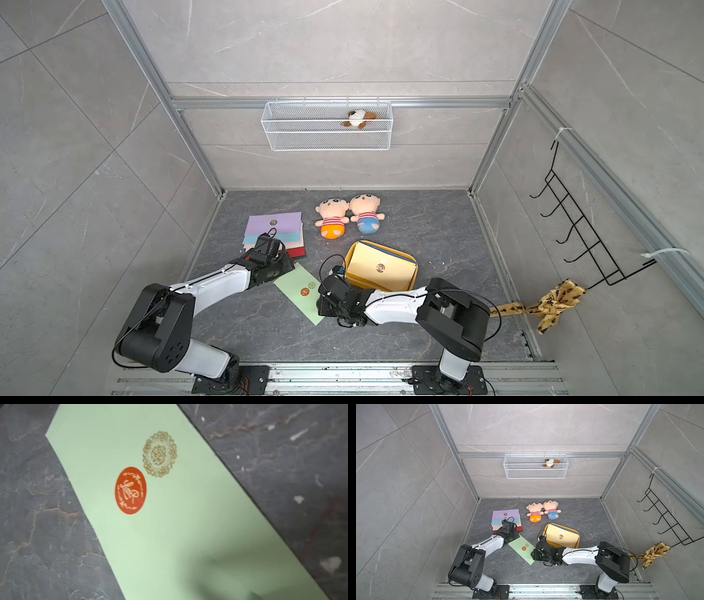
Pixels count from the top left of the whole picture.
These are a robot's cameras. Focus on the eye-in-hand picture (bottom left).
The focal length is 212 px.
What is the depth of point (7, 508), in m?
0.261
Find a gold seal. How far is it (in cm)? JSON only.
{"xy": [160, 454], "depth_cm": 13.2}
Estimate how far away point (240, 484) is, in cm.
10.5
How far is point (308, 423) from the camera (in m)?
0.089
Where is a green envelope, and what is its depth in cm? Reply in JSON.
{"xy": [191, 540], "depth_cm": 12.0}
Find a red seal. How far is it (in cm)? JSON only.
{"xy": [130, 491], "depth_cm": 14.6}
